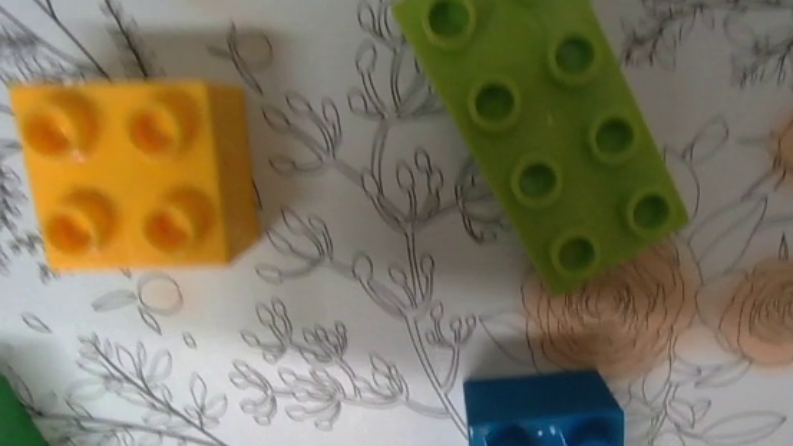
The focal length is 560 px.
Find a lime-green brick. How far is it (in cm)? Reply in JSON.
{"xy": [505, 35], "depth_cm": 9.7}
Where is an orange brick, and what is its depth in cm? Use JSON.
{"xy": [138, 165], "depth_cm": 9.3}
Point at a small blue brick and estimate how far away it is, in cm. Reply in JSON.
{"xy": [547, 433], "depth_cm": 11.1}
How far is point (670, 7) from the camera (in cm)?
10.9
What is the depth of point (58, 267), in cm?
9.8
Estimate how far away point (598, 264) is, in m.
0.107
